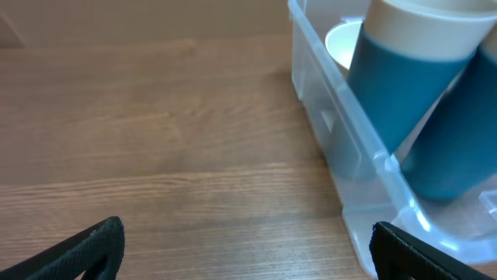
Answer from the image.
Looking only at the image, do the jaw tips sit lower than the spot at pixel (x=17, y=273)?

No.

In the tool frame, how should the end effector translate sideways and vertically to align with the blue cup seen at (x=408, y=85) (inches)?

5.1 in right, then 0.9 in up.

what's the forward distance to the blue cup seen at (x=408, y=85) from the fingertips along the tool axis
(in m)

0.133 m.

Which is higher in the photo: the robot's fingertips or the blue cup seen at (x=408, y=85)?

The blue cup seen at (x=408, y=85).

